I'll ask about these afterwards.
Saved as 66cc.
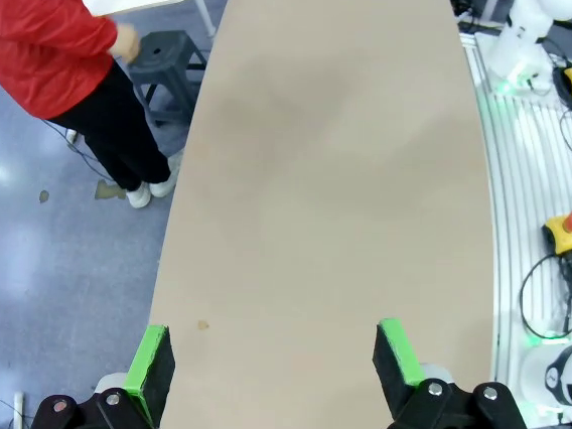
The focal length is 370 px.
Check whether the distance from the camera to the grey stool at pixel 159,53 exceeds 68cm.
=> Yes
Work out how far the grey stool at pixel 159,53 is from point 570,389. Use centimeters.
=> 177.8cm
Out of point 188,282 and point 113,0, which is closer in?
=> Point 188,282
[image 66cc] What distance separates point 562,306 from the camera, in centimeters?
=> 64.7cm
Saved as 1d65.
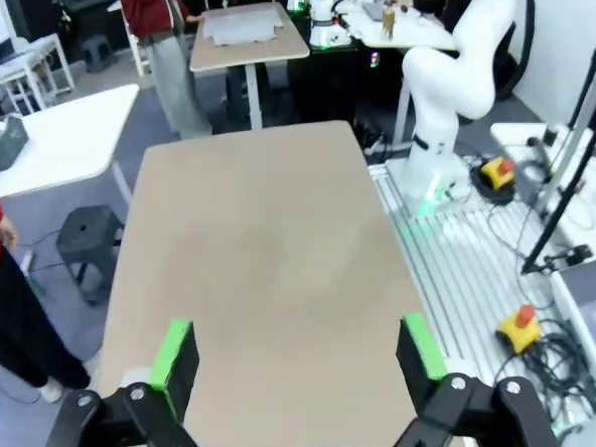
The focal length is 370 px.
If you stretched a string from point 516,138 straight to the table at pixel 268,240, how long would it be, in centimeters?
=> 99.4cm
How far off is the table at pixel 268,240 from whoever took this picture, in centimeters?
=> 75.3cm
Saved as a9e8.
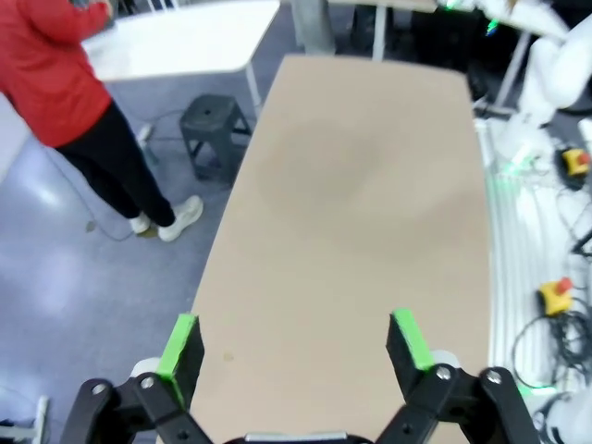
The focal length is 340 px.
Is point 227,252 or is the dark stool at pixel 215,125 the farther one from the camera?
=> The dark stool at pixel 215,125
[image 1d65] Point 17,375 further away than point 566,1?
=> No
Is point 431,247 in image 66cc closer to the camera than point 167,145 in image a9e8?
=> Yes
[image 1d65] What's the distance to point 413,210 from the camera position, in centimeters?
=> 96.6cm
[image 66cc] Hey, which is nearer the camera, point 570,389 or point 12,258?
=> Point 570,389
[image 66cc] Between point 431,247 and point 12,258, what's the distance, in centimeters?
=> 212.0cm
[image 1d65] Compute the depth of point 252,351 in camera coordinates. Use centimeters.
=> 58.7cm
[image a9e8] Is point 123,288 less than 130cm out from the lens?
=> No
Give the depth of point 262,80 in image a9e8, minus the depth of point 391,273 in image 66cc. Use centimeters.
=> 177.2cm
